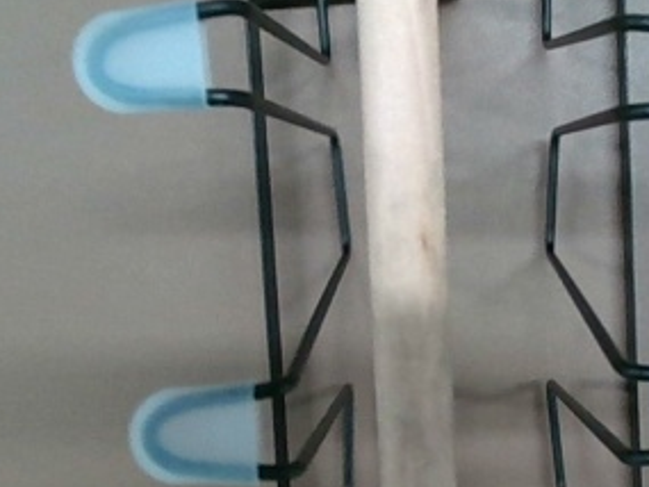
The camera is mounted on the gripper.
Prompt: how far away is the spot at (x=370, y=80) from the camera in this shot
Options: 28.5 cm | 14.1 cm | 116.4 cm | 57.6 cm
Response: 14.1 cm

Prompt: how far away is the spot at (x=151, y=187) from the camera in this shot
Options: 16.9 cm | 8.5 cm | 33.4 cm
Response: 33.4 cm

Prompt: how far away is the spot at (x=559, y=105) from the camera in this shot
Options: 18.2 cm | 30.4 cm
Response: 30.4 cm

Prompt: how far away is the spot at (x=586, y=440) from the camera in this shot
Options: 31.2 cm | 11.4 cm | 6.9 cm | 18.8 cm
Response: 31.2 cm

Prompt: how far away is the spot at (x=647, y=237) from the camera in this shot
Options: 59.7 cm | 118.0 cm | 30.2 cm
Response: 30.2 cm

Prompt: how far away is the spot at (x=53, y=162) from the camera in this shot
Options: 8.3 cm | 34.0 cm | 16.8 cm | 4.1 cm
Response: 34.0 cm

